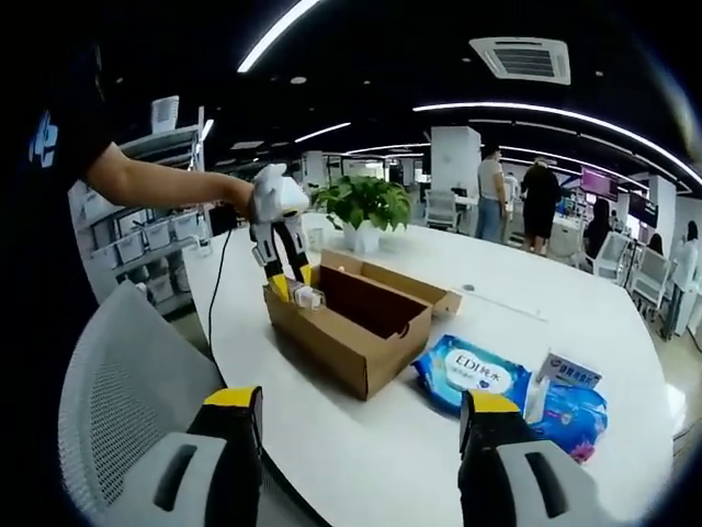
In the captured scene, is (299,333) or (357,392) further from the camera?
(299,333)

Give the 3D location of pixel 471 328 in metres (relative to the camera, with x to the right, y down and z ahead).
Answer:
(0.229, 0.097, 0.438)

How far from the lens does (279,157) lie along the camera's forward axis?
5.63 meters

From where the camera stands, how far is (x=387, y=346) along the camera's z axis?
29.0cm

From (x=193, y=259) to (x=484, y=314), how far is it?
50.17 inches

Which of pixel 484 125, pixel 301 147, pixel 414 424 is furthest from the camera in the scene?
pixel 301 147

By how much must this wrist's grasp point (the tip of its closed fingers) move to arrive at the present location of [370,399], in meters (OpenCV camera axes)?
(0.002, 0.113, 0.177)

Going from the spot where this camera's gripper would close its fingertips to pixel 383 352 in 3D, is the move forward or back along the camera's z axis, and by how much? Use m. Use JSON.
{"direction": "forward", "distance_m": 0.157}

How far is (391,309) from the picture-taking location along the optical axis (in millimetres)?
416

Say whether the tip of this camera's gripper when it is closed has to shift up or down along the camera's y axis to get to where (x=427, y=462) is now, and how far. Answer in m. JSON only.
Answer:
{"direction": "down", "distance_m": 0.159}

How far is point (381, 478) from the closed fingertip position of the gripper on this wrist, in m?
0.18

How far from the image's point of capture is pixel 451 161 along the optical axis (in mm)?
4783

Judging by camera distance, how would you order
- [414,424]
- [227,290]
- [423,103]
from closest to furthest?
1. [414,424]
2. [227,290]
3. [423,103]

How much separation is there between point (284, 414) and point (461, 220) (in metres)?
3.63

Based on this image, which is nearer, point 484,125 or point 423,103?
point 423,103

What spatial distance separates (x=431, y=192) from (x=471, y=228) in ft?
2.66

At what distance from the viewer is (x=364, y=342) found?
42.1cm

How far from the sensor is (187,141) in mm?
1611

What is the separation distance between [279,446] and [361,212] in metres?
0.69

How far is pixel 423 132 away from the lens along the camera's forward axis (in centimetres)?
496.9

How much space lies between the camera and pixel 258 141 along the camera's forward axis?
483.2 centimetres

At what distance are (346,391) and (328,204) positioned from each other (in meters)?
0.68

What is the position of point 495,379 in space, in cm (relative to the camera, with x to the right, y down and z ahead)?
(19.4, 14.0, 27.4)

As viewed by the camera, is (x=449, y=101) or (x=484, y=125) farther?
(x=484, y=125)

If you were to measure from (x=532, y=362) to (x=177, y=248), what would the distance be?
8.278 ft

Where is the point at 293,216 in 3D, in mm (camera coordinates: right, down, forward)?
(-104, -101, 337)

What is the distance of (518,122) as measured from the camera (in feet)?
10.77
